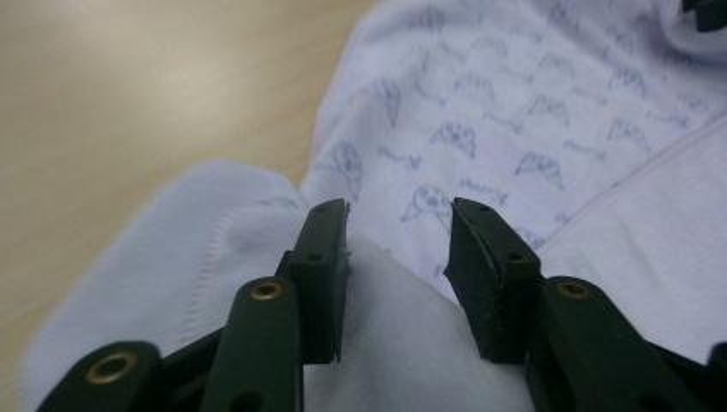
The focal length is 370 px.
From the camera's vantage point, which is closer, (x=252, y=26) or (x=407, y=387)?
(x=407, y=387)

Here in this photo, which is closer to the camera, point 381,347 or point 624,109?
point 381,347

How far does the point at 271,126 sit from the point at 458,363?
18.7 centimetres

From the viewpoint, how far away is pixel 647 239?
0.209m

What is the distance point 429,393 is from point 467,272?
3.0 centimetres

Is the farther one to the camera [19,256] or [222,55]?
[222,55]

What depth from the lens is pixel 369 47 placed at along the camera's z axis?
0.275 m

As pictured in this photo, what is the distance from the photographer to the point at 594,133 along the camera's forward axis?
254 mm

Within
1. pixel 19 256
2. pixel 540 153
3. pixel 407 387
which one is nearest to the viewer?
pixel 407 387

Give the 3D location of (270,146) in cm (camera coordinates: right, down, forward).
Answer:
(-5.6, -3.6, 22.3)

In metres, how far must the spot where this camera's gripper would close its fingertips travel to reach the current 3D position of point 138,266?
0.126

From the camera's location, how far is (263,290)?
0.070m

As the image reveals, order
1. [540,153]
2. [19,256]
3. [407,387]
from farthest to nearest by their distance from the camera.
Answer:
[540,153] > [19,256] > [407,387]

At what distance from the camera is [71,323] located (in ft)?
0.502

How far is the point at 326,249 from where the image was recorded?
0.077 metres

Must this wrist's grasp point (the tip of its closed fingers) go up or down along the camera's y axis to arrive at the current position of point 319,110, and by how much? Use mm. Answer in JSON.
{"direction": "up", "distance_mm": 70}

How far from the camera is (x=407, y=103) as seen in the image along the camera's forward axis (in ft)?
0.794

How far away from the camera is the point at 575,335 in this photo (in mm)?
56

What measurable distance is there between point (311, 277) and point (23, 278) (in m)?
0.167

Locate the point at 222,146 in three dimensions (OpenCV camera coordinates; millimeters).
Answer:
(-83, -35, 218)

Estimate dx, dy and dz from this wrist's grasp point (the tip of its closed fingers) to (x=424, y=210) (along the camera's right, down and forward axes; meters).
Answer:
(0.022, -0.005, 0.082)

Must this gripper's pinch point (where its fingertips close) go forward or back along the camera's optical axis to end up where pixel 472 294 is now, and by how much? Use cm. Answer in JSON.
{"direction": "back", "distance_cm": 2.7}

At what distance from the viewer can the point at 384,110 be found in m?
0.232

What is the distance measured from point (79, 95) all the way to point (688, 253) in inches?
14.60

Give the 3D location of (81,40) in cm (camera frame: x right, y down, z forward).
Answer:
(-20.0, -11.8, 26.2)

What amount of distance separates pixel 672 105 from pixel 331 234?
31.4cm

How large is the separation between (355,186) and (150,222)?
103 millimetres
